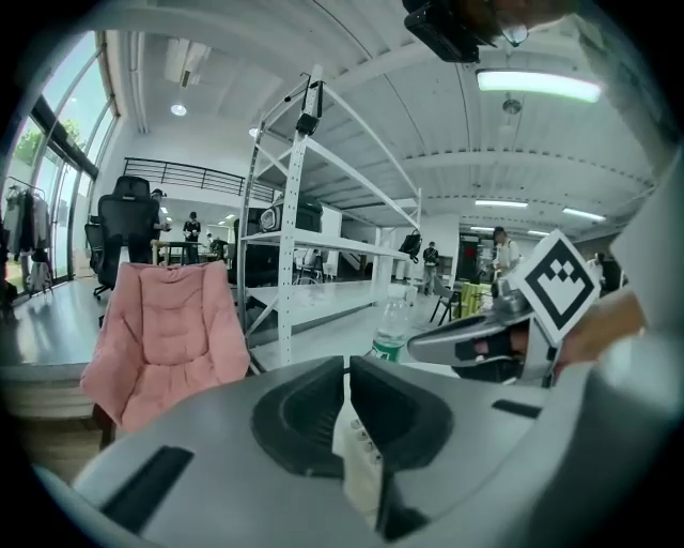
Q1. I'd like the distance from the camera to the spot at 401,162.
A1. 2.66 m

Q2. Which sits further from the lens, the spot at 301,241 or the spot at 232,209?
A2. The spot at 232,209

Q3. I need to know which of the spot at 210,332 and the spot at 195,250 is farther from the camera.
A3. The spot at 195,250

Q4. How far away from the viewer does the spot at 244,150 sit?
A4. 4.56 m

Q5. distance from camera to the spot at 470,234?
A5. 4.91 m

